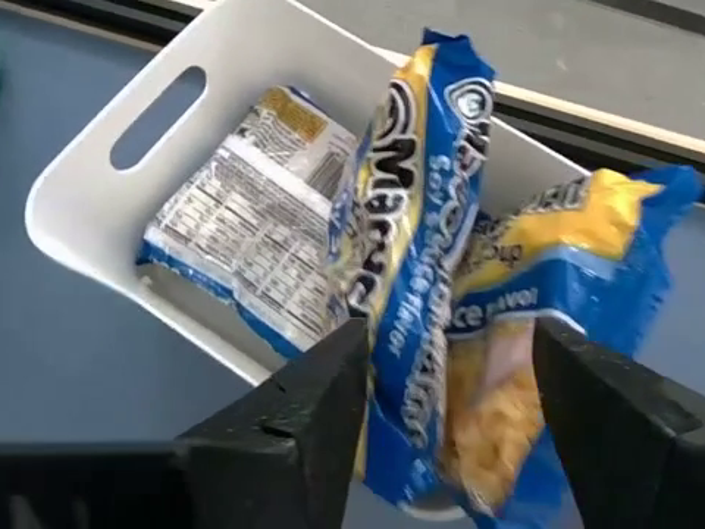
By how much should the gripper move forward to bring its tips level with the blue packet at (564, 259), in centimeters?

2.6 centimeters

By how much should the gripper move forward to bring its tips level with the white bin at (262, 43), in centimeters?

14.2 centimeters

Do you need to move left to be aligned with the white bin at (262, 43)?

yes

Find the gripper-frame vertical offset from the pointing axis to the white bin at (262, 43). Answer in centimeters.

7.3 centimeters up

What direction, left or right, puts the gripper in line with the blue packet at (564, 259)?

right

